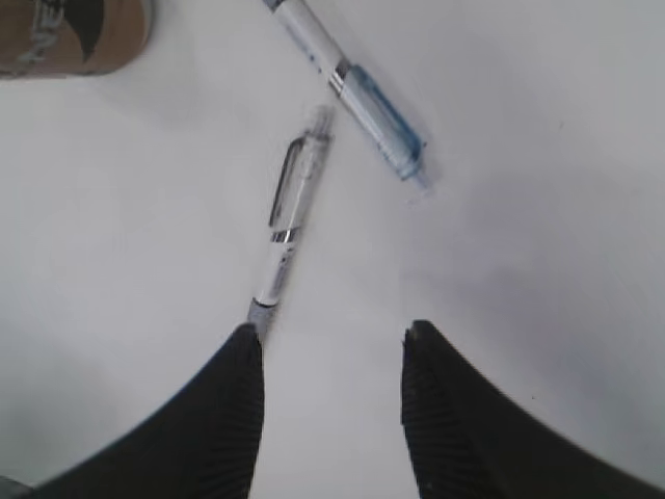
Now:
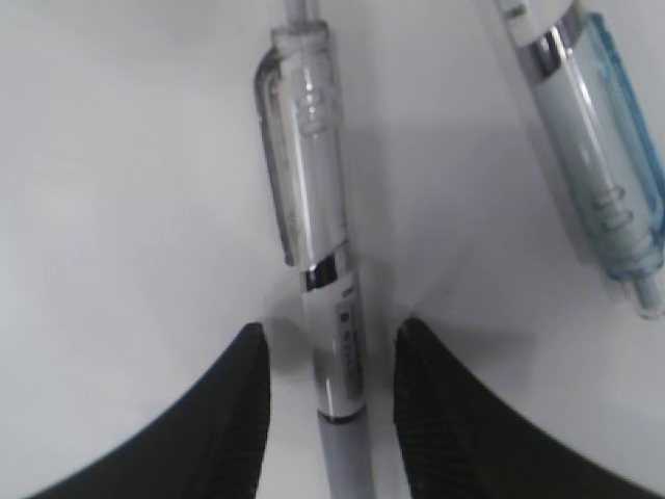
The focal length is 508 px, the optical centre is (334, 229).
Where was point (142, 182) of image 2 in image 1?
[185, 187]
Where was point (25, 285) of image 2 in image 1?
[140, 255]
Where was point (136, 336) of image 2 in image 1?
[197, 271]
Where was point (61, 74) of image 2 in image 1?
[141, 144]
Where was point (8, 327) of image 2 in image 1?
[135, 281]
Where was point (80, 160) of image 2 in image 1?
[155, 183]
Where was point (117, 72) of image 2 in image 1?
[165, 137]
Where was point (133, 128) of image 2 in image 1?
[176, 162]
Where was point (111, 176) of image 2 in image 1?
[170, 187]
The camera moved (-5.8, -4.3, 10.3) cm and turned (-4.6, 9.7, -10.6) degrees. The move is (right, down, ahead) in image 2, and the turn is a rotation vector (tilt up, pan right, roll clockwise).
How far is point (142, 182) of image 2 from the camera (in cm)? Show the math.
Same point in image 1: (185, 187)
Lens distortion: small
Corrected for the turn = (185, 187) rotated by (4.6, -9.7, 10.6) degrees = (99, 104)
Shift in y = 104 - 182 = -78 px
Pixels from centre = 104 - 229 = -125 px
Depth = (focal length × move down - pixels from centre × move ahead) / shift = (508 × (-4.3) - (-125) × 10.3) / (-78) = (-2184.4 - (-1287.5)) / (-78) = -896.9 / (-78) = 11.5 cm
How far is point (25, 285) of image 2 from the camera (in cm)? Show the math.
Same point in image 1: (140, 255)
Lens distortion: small
Corrected for the turn = (140, 255) rotated by (4.6, -9.7, 10.6) degrees = (36, 167)
Shift in y = 167 - 285 = -118 px
Pixels from centre = 167 - 229 = -62 px
Depth = (focal length × move down - pixels from centre × move ahead) / shift = (508 × (-4.3) - (-62) × 10.3) / (-118) = (-2184.4 - (-638.6)) / (-118) = -1545.8 / (-118) = 13.1 cm
